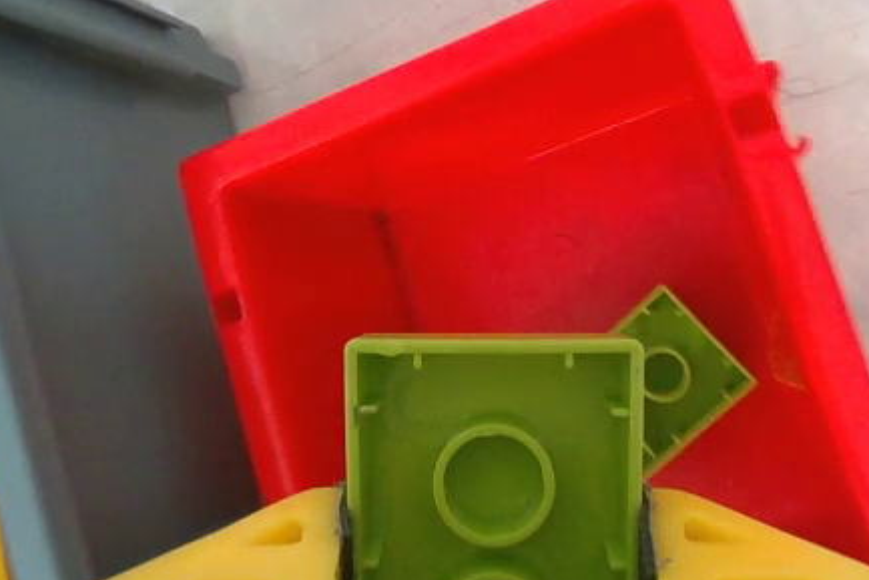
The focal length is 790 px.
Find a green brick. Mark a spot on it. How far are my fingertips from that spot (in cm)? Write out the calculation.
Where the fingertips would meet: pixel (494, 537), depth ≈ 9.3 cm
Green brick: pixel (494, 446), depth ≈ 8.4 cm
Ahead = object depth − fingertip depth = 8.4 − 9.3 = -0.9 cm
Right of the fingertips ≈ 0.0 cm
Down from the fingertips ≈ -1.3 cm
Distance = √(ahead² + right² + down²) = √((-0.9)² + 0.0² + (-1.3)²) = 1.6 cm
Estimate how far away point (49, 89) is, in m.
0.175
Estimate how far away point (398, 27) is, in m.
0.243
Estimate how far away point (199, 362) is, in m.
0.188
